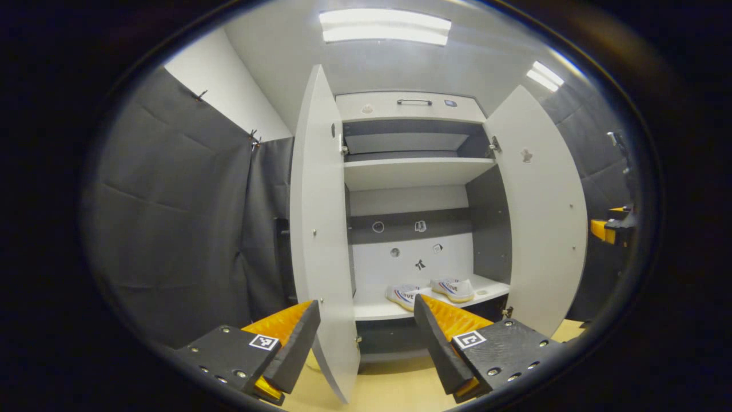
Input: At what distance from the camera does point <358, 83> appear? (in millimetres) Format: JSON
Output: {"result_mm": 1632}
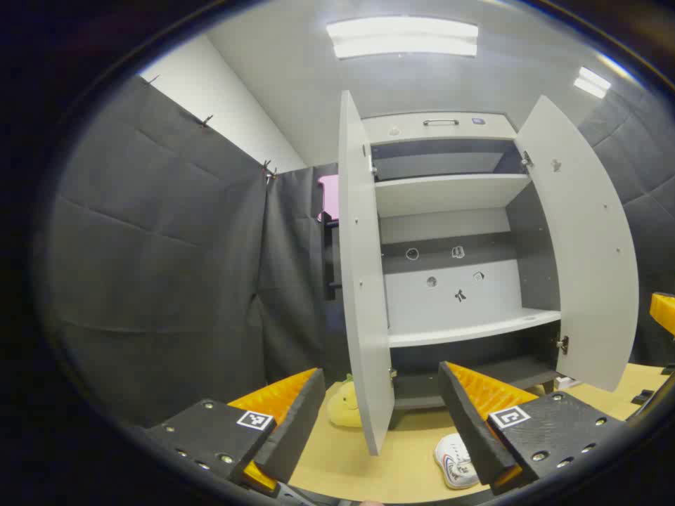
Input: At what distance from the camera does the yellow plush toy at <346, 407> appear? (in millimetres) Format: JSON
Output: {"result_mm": 506}
